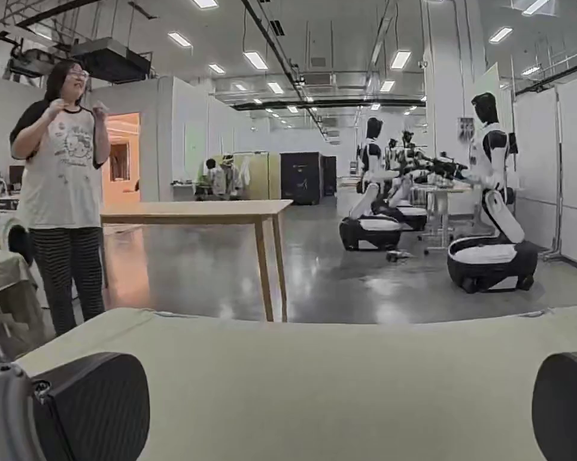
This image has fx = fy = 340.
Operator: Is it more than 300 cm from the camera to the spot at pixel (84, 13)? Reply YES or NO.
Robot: YES
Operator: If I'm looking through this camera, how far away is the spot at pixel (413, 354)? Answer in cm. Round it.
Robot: 86 cm
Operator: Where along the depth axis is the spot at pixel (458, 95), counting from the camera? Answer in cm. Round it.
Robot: 515 cm
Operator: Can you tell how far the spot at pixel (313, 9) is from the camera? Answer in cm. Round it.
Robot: 712 cm
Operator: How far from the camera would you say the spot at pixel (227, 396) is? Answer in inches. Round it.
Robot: 29 in
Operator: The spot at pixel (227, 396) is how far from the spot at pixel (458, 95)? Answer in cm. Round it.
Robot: 607 cm
